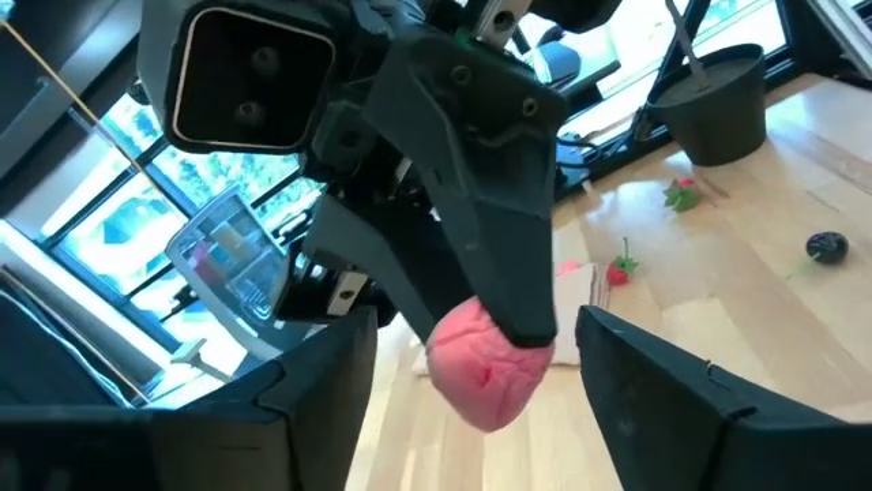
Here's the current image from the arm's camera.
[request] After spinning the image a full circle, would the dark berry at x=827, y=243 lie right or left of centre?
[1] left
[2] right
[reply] 2
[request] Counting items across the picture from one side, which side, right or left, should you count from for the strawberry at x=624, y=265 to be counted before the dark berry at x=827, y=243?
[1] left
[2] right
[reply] 1
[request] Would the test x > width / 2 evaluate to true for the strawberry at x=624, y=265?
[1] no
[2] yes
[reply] 2
